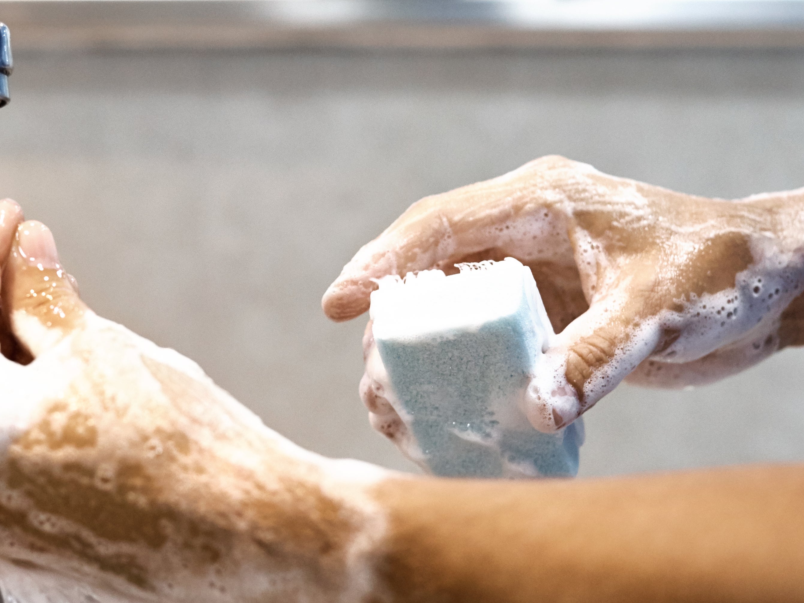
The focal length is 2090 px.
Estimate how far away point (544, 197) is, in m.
0.731
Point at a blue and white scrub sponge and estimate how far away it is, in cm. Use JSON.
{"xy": [469, 370], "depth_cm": 64.7}
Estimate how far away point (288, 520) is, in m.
0.537
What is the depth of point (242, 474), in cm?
54.2
